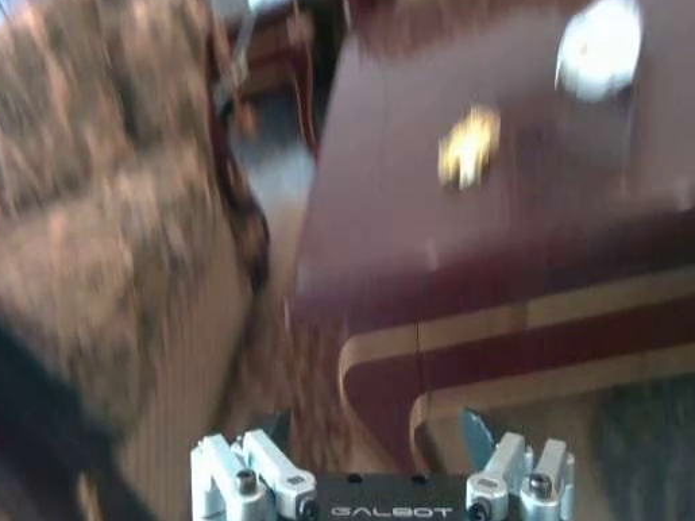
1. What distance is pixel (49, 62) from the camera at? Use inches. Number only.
39.3
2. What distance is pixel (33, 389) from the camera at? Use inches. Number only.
21.7
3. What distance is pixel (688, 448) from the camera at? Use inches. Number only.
27.9
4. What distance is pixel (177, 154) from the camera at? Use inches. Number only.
40.0
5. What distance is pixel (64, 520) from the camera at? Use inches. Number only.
22.6
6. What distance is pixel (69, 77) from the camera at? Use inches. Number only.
39.7
